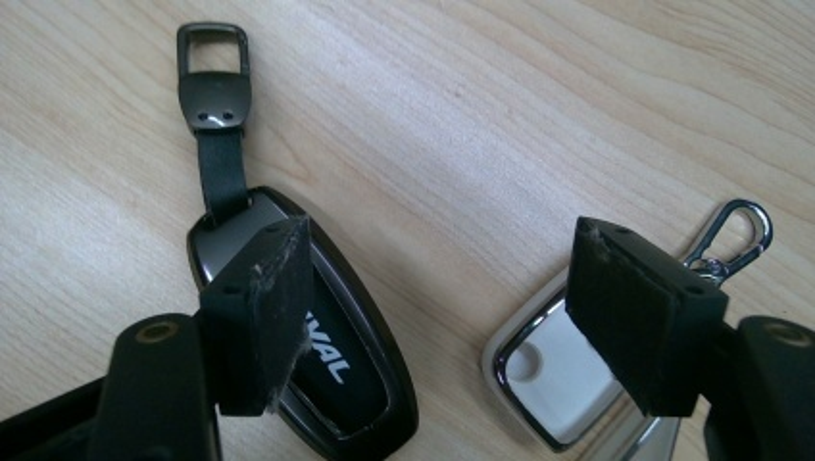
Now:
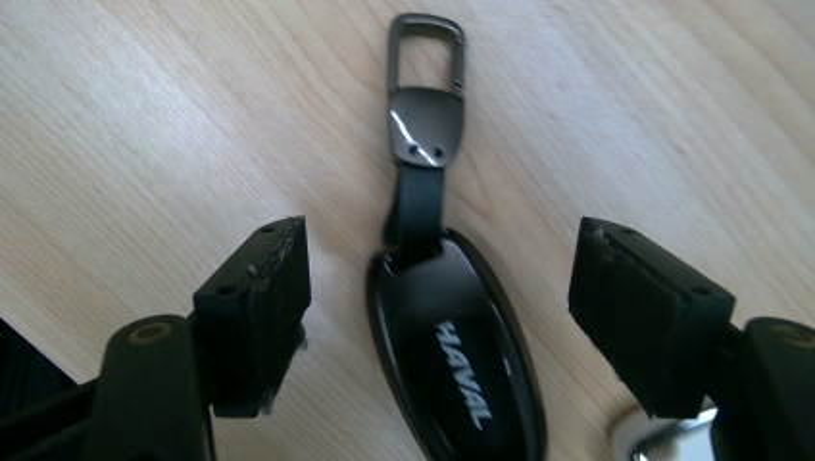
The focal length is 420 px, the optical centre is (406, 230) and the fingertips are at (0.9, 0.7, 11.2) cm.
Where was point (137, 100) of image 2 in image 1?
out of view
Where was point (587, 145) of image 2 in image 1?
[377, 103]
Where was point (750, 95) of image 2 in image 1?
[497, 44]
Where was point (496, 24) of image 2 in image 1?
[276, 25]
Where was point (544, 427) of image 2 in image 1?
[406, 371]
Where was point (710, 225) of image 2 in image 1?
[504, 150]
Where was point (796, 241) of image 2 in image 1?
[579, 149]
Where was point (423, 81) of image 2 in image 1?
[213, 69]
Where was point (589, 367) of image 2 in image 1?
[441, 303]
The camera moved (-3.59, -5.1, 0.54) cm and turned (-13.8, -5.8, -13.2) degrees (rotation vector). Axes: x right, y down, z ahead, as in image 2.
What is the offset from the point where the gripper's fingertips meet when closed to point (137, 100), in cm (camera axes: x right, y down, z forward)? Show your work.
Match in image 1: out of view, so can't triangulate
Depth by eye ≈ 12.0 cm
Right of the camera = (x - centre x) × depth / focal length = (137 - 406) × 12.0 / 420 = -7.7 cm
Down from the camera = (y - centre y) × depth / focal length = (100 - 230) × 12.0 / 420 = -3.7 cm
Offset = (right, down, depth) - fingertips = (-7.7, -3.7, 12.0) - (0.9, 0.7, 11.2) = (-8.6, -4.4, 0.8) cm
Would the fingertips close on that exact spot? no
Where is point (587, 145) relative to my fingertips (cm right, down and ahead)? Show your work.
Match in image 1: (377, 103)
Lens distortion: small
Corrected for the turn = (377, 103) rotated by (13.8, 5.8, 13.2) degrees = (464, -17)
Parallax in y = -17 - 145 = -162 px
Pixels from centre = -17 - 230 = -247 px
Depth = (focal length × move down - pixels from centre × move ahead) / parallax = (420 × (-5.1) - (-247) × 0.54) / (-162) = (-2142 - (-133.38)) / (-162) = -2008.62 / (-162) = 12.4 cm
Right of the camera = (x - centre x) × depth / focal length = (587 - 406) × 12.4 / 420 = 5.3 cm
Down from the camera = (y - centre y) × depth / focal length = (145 - 230) × 12.4 / 420 = -2.5 cm
Offset = (right, down, depth) - fingertips = (5.3, -2.5, 12.4) - (0.9, 0.7, 11.2) = (4.4, -3.2, 1.2) cm
Would the fingertips close on that exact spot? no
